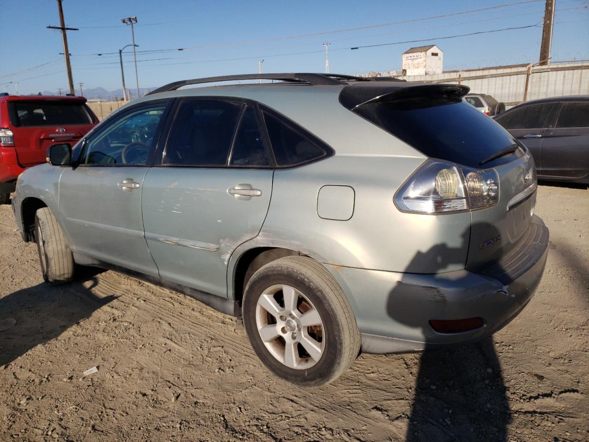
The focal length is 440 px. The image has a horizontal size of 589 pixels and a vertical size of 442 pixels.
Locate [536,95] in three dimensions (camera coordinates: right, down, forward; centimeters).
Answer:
(974, -503, 1789)

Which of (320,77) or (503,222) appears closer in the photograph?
(503,222)

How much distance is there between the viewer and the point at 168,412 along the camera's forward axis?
8.07 feet

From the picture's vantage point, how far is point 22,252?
5324mm

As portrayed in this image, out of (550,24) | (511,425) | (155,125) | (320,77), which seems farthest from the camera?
(550,24)

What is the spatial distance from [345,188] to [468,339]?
0.96 m

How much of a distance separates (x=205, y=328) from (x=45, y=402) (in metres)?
1.14

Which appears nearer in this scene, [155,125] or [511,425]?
[511,425]

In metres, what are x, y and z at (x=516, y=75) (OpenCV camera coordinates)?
(8.94, -5.86, 17.89)

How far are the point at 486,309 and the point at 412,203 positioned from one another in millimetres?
636

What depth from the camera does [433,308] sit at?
2092 millimetres

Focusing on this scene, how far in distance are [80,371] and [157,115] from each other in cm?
188

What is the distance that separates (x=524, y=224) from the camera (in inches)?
105

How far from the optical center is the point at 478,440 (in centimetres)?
213

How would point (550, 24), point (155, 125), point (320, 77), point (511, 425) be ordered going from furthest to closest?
point (550, 24)
point (155, 125)
point (320, 77)
point (511, 425)

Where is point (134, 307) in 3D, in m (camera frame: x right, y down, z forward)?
(-1.35, 0.73, 3.76)

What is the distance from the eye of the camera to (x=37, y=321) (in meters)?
3.56

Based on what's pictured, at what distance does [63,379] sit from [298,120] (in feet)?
7.08

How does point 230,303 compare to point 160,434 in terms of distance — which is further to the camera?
point 230,303

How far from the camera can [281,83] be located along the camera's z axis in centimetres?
299

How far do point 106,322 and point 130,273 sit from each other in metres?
0.42

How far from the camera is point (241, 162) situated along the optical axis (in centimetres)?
274

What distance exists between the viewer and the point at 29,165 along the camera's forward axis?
281 inches
